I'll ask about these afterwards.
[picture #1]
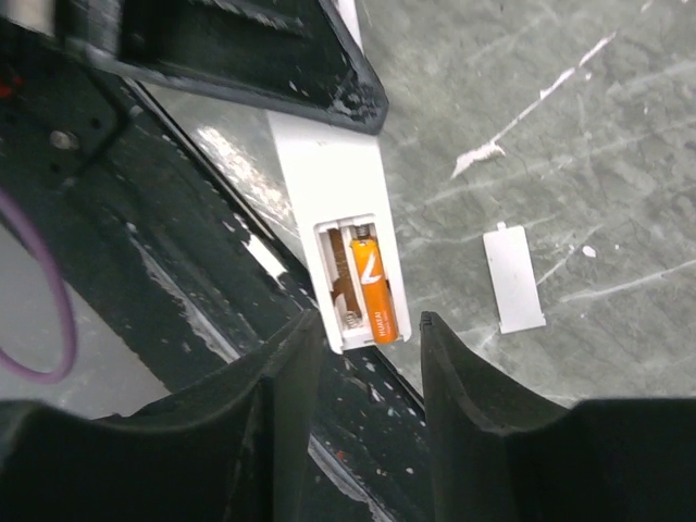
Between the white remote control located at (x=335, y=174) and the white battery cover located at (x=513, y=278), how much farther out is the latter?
10.3 cm.
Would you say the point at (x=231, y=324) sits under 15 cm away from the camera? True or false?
False.
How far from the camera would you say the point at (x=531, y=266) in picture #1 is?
26.5 cm.
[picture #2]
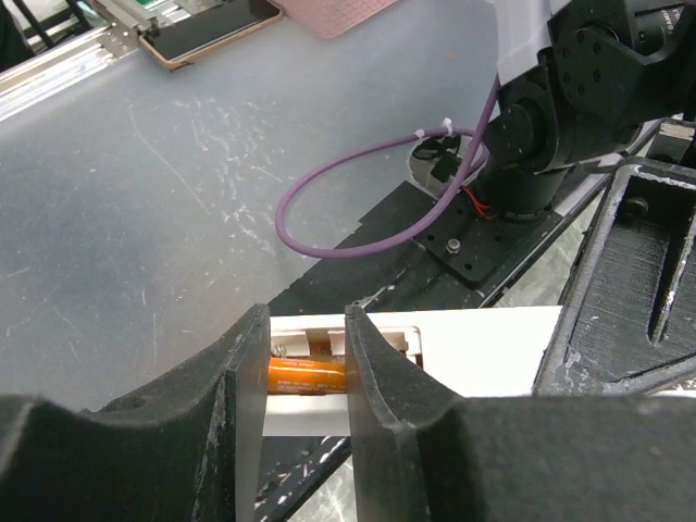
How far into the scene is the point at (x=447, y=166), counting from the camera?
44.7 cm.
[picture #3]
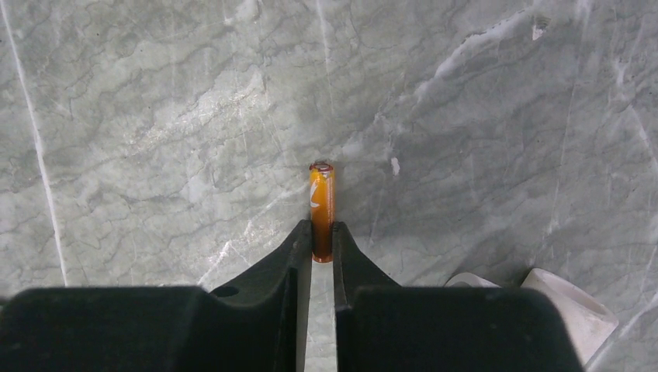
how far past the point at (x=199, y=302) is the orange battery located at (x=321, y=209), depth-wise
10.7 cm.
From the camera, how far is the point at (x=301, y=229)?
12.9 cm.
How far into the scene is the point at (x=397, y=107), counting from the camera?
13.5 cm.
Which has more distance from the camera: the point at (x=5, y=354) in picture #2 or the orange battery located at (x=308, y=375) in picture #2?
The point at (x=5, y=354) in picture #2.
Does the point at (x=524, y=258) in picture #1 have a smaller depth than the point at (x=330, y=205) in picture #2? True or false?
True.
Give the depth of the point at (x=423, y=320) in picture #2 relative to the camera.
15.4 cm.
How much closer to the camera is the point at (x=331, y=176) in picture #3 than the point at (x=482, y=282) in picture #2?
24.9 cm.
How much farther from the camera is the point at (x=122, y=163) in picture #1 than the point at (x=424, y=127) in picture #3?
16.8 cm.
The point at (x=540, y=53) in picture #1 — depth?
24.9 cm.
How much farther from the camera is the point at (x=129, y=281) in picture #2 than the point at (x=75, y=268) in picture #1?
6.7 cm.
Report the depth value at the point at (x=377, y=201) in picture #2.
43.2 cm.
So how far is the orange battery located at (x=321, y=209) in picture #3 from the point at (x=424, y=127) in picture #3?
5.4 cm.
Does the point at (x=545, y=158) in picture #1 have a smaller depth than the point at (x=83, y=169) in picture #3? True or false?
False.
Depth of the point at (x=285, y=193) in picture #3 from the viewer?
14.8 cm.
